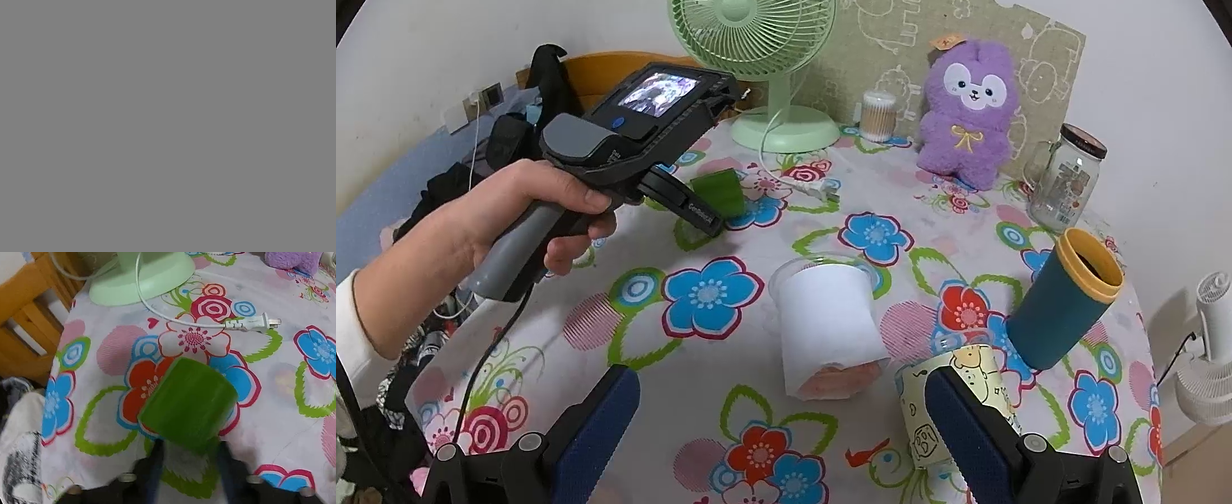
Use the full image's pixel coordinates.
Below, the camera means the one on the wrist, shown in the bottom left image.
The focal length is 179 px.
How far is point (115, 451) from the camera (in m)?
0.13
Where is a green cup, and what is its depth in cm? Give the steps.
Location: (189, 403)
Edge pixels: (171, 442), (209, 366)
Apparent size = √((209 − 171)² + (442 − 366)²) = 85 px
Real size ≈ 4.9 cm
Distance = focal length × real size / apparent size = 179 × 4.9 / 85 = 10.3 cm
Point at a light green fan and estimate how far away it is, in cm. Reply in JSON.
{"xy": [143, 274], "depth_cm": 19.2}
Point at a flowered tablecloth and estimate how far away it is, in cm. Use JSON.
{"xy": [289, 399], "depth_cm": 13.9}
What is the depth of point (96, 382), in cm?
15.9
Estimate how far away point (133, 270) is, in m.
0.19
